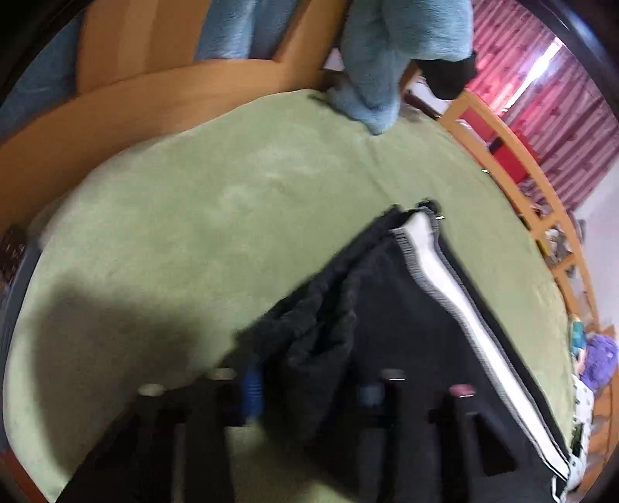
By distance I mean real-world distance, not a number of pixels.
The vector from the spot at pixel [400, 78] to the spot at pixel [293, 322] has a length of 1.002 m.
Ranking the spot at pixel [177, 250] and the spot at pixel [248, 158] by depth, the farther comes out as the spot at pixel [248, 158].
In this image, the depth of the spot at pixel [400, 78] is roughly 0.645 m.
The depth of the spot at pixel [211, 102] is 0.187 m.
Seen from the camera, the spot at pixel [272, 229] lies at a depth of 0.153 m.
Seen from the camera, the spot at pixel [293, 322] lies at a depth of 0.113 m.
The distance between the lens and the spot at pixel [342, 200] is 0.206 m.
